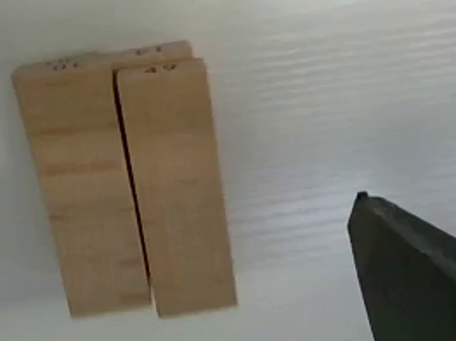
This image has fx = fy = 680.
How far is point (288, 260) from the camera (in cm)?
23.2
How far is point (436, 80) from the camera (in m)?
0.21
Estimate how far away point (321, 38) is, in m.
0.21
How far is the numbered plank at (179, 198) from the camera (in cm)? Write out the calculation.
Actual span: about 7.7 cm
Opposite edges: (160, 65), (195, 310)
Span in the image = sqrt((195 - 160)^2 + (310 - 65)^2) = 247 px
Distance from the camera = focal length * actual span / span in the image = 680 * 7.7 / 247 = 21.2 cm
